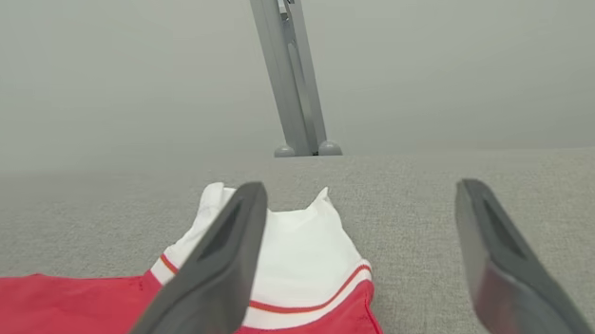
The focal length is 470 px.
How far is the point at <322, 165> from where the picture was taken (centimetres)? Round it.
roughly 44 cm
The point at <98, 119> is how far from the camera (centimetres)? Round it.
roughly 89 cm
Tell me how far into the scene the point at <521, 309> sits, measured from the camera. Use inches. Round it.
roughly 3 in
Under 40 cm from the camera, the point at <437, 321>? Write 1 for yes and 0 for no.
1
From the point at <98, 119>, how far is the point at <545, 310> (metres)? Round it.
roughly 0.92 m
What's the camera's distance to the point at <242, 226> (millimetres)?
roughly 95 mm
